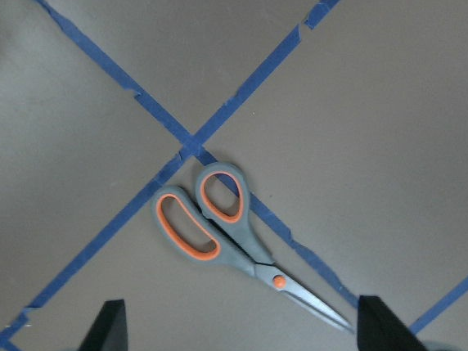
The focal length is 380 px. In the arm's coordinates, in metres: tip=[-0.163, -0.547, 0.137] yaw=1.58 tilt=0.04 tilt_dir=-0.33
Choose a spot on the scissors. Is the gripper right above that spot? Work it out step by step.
Scissors: at (237, 247)
Spot straight below the gripper: (229, 218)
Gap right in the image ≈ 0.007 m
Gap up in the image ≈ -0.025 m
Image right, in the arm's axes = (cos(yaw), sin(yaw)) = (cos(1.58), sin(1.58)) = (-0.009, 1.000)
Image up, in the arm's axes = (-sin(yaw), cos(yaw)) = (-1.000, -0.009)
Move = gap right * image right + gap up * image up = 0.007 * (-0.009, 1.000) + (-0.025) * (-1.000, -0.009) = (0.025, 0.007) m
Target = tip + move = (-0.163, -0.547) + (0.025, 0.007) = (-0.138, -0.540) m
Distance to move = sqrt(0.025^2 + 0.007^2) = 0.026 m
Lined up (within 0.02 m)? 0.026 >= 0.02, so no
